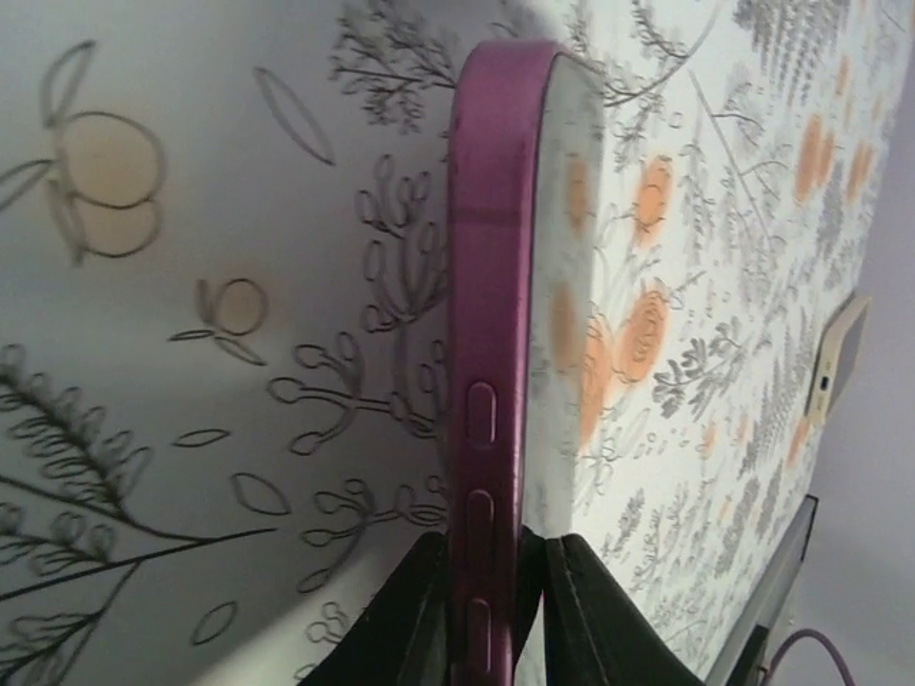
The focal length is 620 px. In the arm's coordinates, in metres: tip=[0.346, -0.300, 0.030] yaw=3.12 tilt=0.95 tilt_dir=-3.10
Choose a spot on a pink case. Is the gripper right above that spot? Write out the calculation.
Pink case: pixel (508, 67)
Spot straight below the gripper: (406, 516)
Offset right in the picture ≈ -0.006 m (measured in the arm's xy plane; from this camera angle, the point appears right of the landing spot)
Offset up in the picture ≈ 0.070 m
Picture right, in the arm's axes = (cos(yaw), sin(yaw)) = (cos(3.12), sin(3.12)) = (-1.000, 0.022)
Picture up, in the arm's axes = (-sin(yaw), cos(yaw)) = (-0.022, -1.000)
Move = offset right × picture right + offset up × picture up = -0.006 × (-1.000, 0.022) + 0.070 × (-0.022, -1.000) = (0.004, -0.070) m
Goal = tip + move = (0.346, -0.300) + (0.004, -0.070) = (0.350, -0.370) m
Distance to move = √(0.004² + (-0.070)²) = 0.070 m
Lined up (within 0.02 m)? 0.070 ≥ 0.02, so no
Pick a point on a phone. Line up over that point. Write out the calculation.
Phone: pixel (525, 153)
Spot straight below the gripper: (406, 516)
Offset right in the picture ≈ -0.008 m (measured in the arm's xy plane; from this camera angle, the point appears right of the landing spot)
Offset up in the picture ≈ 0.062 m
Picture right, in the arm's axes = (cos(yaw), sin(yaw)) = (cos(3.12), sin(3.12)) = (-1.000, 0.022)
Picture up, in the arm's axes = (-sin(yaw), cos(yaw)) = (-0.022, -1.000)
Move = offset right × picture right + offset up × picture up = -0.008 × (-1.000, 0.022) + 0.062 × (-0.022, -1.000) = (0.007, -0.062) m
Goal = tip + move = (0.346, -0.300) + (0.007, -0.062) = (0.353, -0.362) m
Distance to move = √(0.007² + (-0.062)²) = 0.062 m
Lined up already (within 0.02 m)? 0.062 ≥ 0.02, so no
